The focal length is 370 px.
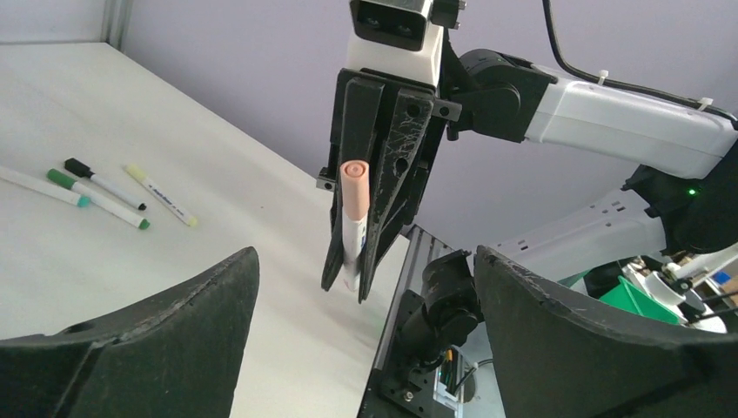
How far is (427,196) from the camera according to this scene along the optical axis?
2.497ft

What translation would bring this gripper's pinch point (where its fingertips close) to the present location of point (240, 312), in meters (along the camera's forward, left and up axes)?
(-0.025, 0.042, -0.016)

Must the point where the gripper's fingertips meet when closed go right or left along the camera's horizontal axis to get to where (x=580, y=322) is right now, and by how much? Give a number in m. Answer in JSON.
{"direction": "right", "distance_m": 0.044}

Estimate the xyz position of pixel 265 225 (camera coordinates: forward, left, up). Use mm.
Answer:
(552, 156, -22)

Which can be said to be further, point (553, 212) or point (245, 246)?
point (553, 212)

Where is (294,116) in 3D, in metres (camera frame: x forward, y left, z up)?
(0.741, 0.152, 0.186)

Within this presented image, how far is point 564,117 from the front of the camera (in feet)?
1.009

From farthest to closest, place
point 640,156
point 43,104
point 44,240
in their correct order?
point 43,104
point 44,240
point 640,156

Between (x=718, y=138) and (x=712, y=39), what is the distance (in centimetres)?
38.0

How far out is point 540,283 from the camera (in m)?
0.102

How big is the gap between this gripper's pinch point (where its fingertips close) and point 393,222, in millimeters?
117

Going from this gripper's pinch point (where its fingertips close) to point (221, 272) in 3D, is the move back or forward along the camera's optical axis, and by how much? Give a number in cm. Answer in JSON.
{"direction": "back", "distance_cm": 3.6}

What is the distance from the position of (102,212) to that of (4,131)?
0.521 feet

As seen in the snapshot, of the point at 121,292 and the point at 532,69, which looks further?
the point at 121,292

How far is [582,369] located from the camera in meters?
0.073

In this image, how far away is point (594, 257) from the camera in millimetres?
389

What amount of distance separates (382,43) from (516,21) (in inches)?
19.26

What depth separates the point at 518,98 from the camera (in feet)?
0.950

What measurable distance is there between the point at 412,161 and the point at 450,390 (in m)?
0.387

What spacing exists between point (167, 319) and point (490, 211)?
0.722 meters

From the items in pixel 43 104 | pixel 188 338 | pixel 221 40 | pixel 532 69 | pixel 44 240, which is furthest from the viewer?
pixel 221 40

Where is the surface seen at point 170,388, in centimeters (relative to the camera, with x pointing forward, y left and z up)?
(8.2, 4.4, -3.9)

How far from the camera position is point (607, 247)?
1.250ft

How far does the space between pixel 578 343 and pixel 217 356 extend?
93 mm

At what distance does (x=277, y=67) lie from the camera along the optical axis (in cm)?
70.7

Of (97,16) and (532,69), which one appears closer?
(532,69)

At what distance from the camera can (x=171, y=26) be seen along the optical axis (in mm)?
715
